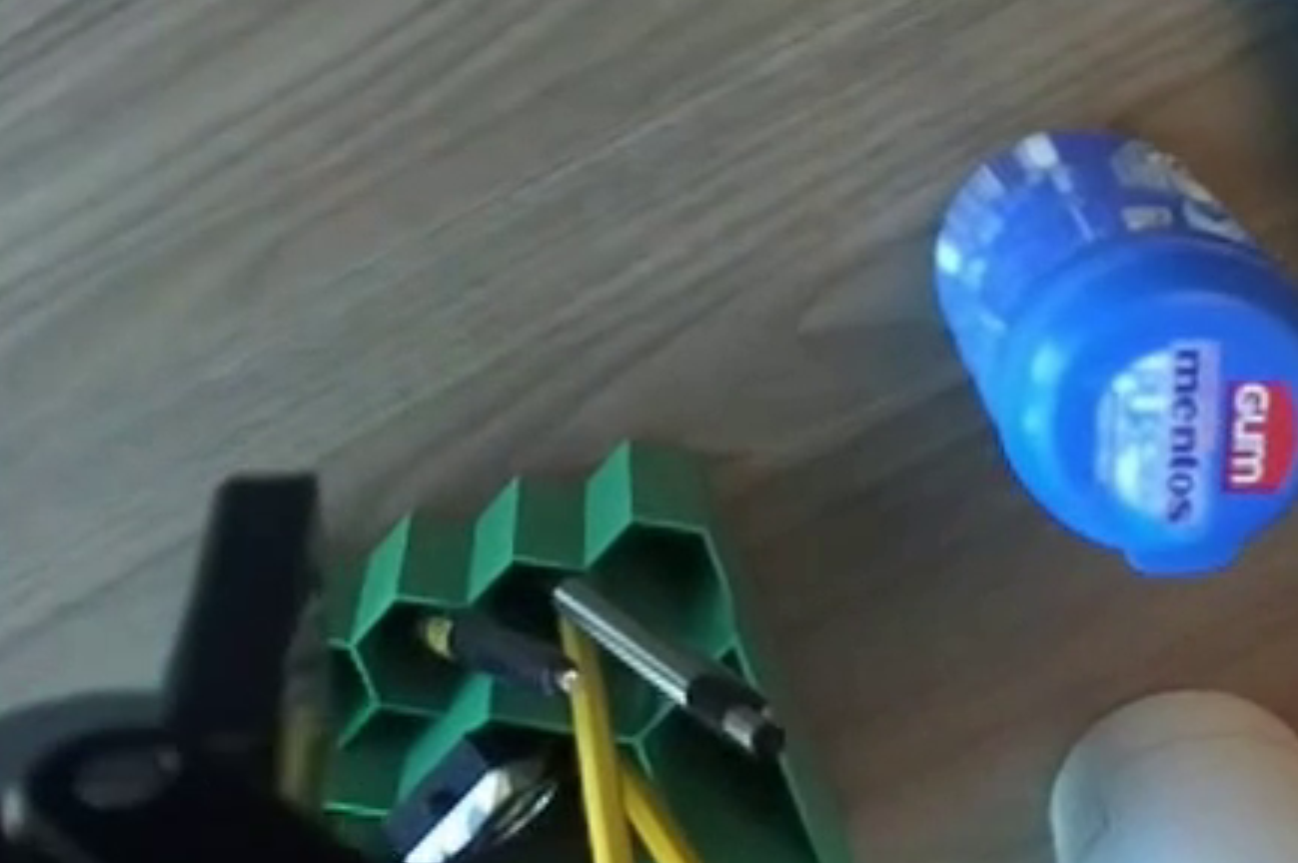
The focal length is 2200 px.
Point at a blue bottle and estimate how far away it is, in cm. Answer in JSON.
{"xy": [1128, 325], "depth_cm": 36.1}
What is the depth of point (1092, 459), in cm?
36.8
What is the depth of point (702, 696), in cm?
39.1
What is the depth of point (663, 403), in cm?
47.4
